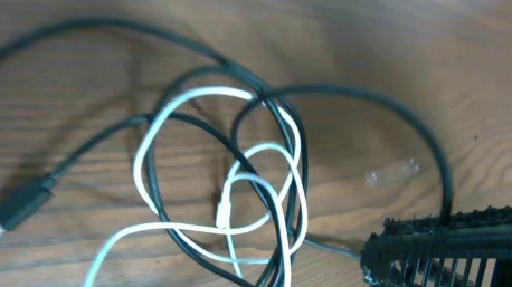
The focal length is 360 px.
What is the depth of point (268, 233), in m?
0.274
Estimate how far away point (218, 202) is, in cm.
25.4
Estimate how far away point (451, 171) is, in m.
0.419
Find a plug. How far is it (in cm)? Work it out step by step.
Location: (13, 210)
Edges: (5, 199), (22, 221)
Apparent size = sqrt((22 - 5)**2 + (221 - 199)**2) = 28 px
Physical size ~ 1.4 cm
Depth = focal length * physical size / apparent size = 360 * 1.4 / 28 = 18.0 cm
